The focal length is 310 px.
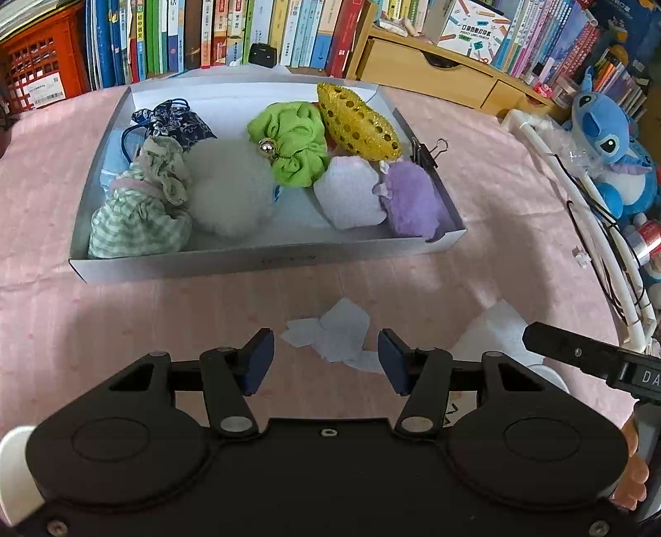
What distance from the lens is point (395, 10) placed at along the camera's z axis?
34.2 centimetres

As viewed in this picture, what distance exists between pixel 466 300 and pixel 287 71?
374mm

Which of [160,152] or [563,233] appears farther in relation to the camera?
[563,233]

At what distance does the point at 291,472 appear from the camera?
0.152ft

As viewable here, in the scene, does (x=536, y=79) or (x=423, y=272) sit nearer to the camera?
(x=423, y=272)

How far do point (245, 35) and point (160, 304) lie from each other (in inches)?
14.21

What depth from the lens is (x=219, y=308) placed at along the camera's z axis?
19.0cm

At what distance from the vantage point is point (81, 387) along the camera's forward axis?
0.454 feet

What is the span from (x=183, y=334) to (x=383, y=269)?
0.152 m

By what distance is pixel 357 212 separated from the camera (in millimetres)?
223

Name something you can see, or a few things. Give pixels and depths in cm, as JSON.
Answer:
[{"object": "white box", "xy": [265, 264], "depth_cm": 20.4}, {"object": "pink cloth", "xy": [124, 314], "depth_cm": 17.0}, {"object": "crumpled white paper scrap", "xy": [337, 335], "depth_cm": 20.1}]

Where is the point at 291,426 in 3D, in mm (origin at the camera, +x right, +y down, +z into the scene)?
(-8, 36, 60)

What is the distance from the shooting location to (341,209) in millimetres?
221

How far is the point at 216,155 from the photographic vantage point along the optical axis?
19.7 centimetres

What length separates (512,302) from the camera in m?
0.256

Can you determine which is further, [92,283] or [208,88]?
[208,88]

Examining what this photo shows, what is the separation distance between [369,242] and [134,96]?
0.290m

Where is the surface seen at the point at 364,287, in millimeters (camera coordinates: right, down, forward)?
(26, 19, 223)
